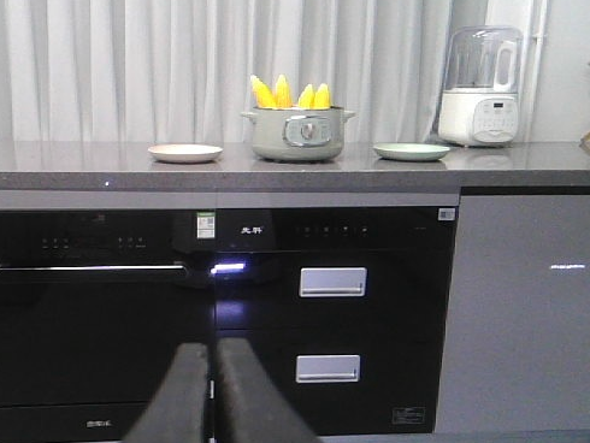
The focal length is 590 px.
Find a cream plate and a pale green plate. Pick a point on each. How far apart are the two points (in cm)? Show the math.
Cream plate: pixel (186, 153), depth ≈ 147.5 cm
Pale green plate: pixel (412, 152), depth ≈ 151.9 cm
Gap in the image plane ≈ 57.3 cm
Depth gap = 151.9 − 147.5 = 4.4 cm
Total distance = √(gap in the image plane² + depth gap²) = √(57.3² + 4.4²) = 57.5 cm
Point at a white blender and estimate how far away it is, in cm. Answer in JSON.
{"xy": [481, 86], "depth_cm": 187.0}
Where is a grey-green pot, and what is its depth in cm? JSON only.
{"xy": [298, 134], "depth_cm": 144.9}
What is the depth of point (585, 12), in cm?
192.9
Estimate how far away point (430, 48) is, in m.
1.948
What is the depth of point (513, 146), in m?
1.877
